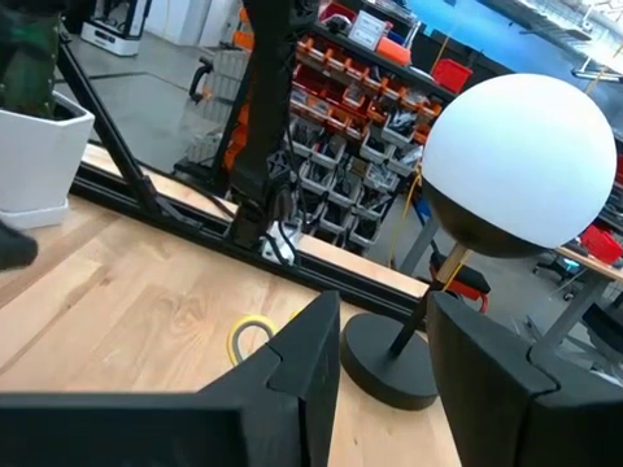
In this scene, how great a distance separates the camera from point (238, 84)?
102.41 inches

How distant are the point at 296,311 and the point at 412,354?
17.0cm

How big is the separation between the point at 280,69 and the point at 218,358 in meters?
0.334

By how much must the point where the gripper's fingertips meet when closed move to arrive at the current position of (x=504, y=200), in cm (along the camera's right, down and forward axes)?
(16.8, -5.1, 28.3)

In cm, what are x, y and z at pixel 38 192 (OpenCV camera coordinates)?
(-31.5, -4.7, 50.2)

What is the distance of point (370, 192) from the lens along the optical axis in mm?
2287

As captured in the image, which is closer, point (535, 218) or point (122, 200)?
point (535, 218)

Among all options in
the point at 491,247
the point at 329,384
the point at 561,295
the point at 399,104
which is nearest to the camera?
the point at 329,384

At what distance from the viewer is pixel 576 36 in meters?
3.955

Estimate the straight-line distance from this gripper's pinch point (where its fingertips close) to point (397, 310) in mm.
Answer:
574

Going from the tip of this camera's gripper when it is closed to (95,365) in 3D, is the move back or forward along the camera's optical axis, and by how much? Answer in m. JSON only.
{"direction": "forward", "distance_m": 0.286}

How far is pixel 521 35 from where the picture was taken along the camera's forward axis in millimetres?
4144

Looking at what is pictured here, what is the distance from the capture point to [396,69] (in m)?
2.052

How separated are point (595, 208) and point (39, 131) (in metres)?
0.575

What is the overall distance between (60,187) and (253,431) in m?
0.575

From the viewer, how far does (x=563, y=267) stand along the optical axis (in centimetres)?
439.7

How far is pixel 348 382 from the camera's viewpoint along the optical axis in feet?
1.652

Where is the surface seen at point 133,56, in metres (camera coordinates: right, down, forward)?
(-2.008, -2.001, 4.854)

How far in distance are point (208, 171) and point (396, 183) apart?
4.038 feet

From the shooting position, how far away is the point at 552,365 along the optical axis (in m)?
0.062

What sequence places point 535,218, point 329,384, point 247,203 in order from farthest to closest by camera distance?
point 247,203
point 535,218
point 329,384

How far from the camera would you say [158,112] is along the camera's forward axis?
375.8cm

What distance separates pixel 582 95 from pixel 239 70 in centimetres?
245.8

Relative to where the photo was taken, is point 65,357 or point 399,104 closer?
point 65,357

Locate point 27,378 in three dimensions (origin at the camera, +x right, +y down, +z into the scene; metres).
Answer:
(-0.234, 0.120, 0.359)

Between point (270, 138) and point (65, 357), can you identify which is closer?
point (65, 357)

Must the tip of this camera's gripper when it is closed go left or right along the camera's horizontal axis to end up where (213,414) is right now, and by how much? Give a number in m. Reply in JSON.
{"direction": "left", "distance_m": 0.026}
